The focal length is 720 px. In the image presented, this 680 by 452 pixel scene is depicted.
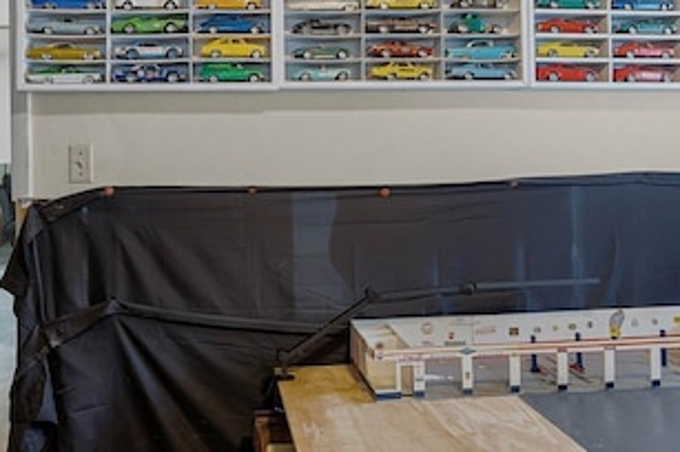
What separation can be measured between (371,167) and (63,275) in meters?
1.01

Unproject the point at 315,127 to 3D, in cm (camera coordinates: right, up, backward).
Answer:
(-8, 32, -229)

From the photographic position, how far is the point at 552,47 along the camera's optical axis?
2293 millimetres

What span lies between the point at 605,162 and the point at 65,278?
176cm

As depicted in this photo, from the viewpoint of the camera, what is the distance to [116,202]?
82.8 inches

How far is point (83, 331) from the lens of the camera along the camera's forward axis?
2.07 metres

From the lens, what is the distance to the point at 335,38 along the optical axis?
2.18 metres

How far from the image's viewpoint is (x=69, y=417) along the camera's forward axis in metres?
2.07

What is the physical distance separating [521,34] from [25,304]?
1.70 meters

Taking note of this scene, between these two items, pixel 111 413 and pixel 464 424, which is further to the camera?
pixel 111 413

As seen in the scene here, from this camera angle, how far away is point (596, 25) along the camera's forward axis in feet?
7.62

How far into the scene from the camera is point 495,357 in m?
2.19

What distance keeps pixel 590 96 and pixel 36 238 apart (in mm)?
1808

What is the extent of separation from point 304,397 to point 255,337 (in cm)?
35

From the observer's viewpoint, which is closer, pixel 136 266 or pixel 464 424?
pixel 464 424

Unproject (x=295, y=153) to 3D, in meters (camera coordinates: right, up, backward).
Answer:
(-0.15, 0.23, -2.28)

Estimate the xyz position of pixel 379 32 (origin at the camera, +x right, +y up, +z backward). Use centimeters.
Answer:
(12, 60, -220)

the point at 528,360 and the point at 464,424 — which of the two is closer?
the point at 464,424

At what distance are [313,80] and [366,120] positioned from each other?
0.77 ft

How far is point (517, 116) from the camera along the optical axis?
7.89ft

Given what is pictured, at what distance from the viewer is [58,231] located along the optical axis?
2.08m
